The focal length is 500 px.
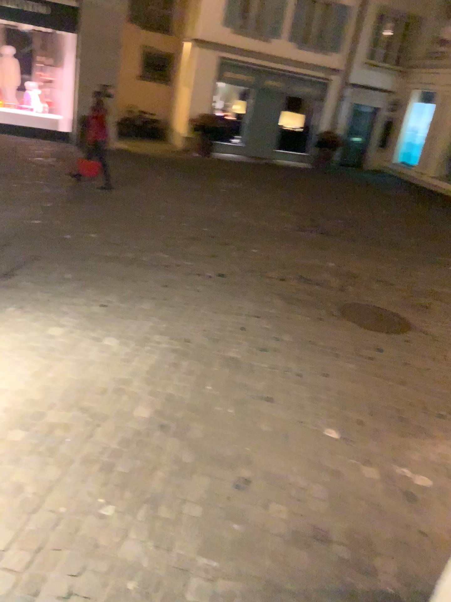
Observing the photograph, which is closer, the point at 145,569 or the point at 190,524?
the point at 145,569

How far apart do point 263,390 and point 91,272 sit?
229cm

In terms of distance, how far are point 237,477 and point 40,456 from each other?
3.24 feet

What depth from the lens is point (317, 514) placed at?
241cm

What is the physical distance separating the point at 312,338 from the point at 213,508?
2.30 m

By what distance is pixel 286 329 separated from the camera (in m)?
4.48

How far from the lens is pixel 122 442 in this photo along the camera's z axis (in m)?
2.66

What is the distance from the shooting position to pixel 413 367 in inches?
167

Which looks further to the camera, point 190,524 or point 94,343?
point 94,343

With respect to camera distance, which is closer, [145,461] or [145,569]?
[145,569]

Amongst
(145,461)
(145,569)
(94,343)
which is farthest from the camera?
(94,343)

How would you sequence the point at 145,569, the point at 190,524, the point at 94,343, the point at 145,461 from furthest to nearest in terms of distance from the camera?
the point at 94,343, the point at 145,461, the point at 190,524, the point at 145,569

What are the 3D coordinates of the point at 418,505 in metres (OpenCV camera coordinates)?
(1.00, 1.09, 2.57)

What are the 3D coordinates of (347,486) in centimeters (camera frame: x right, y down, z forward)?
(65, 102, 264)

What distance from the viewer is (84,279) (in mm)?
4672

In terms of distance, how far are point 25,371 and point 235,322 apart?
1.89 meters

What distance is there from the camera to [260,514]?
2354mm

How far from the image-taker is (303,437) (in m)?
2.99

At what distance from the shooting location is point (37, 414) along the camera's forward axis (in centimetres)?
275

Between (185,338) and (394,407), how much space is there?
1.64 meters

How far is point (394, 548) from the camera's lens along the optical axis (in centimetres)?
228

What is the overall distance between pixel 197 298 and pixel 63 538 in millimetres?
2939

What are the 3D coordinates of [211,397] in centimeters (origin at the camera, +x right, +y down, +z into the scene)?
(-9, 67, 324)
